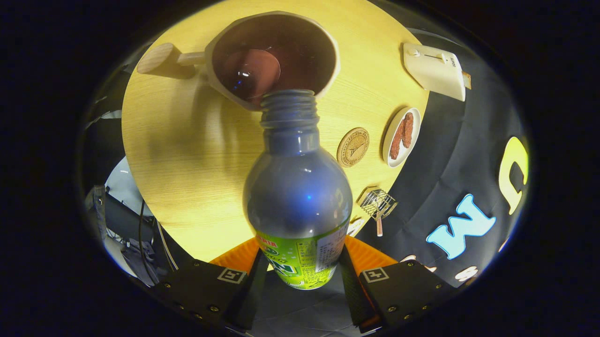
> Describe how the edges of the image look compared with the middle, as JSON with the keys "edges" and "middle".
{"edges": "black vignette", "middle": "brightly lit"}
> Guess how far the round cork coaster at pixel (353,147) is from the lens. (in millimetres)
About 321 mm.
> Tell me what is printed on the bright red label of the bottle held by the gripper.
The label on the bottle isn't red; it is bright green, and its print is hard to read.
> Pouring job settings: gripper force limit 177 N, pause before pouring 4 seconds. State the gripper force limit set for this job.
The gripper force limit is 177 N.
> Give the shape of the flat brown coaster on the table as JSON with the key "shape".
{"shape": "round"}
